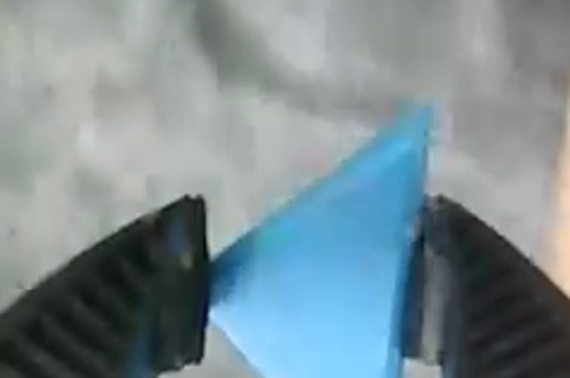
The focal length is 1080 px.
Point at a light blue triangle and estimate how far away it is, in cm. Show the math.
Location: (338, 324)
Opposite edges: (211, 284), (408, 306)
Apparent size = sqrt((408 - 211)^2 + (306 - 284)^2) = 198 px
Actual size ≈ 2.3 cm
Depth = focal length * actual size / apparent size = 1080 * 2.3 / 198 = 12.5 cm
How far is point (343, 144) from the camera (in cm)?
16.3
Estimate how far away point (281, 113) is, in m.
0.16
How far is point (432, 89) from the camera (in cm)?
15.9
